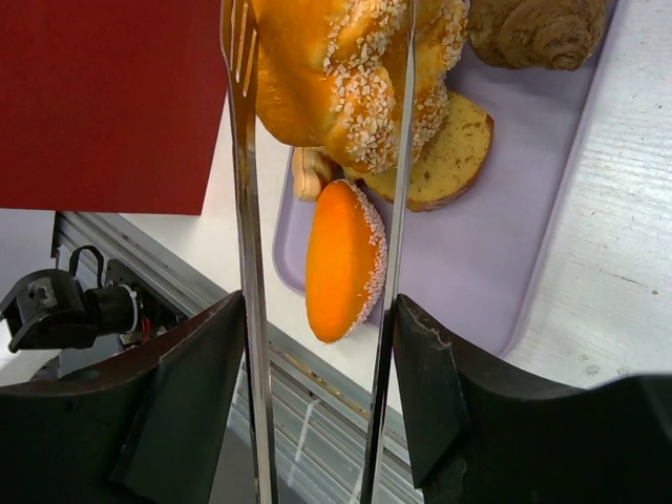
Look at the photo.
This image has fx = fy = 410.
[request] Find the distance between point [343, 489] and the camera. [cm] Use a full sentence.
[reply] The distance from the camera to point [343, 489] is 36.1 cm.
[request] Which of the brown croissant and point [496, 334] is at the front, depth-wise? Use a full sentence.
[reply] Checking the brown croissant against point [496, 334], the one with less depth is the brown croissant.
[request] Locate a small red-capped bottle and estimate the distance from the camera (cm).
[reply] I don't see a small red-capped bottle.
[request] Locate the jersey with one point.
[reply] I can't see the jersey here.
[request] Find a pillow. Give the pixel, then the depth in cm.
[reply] This image doesn't seem to have a pillow in it.
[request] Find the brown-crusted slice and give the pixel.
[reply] [452, 158]
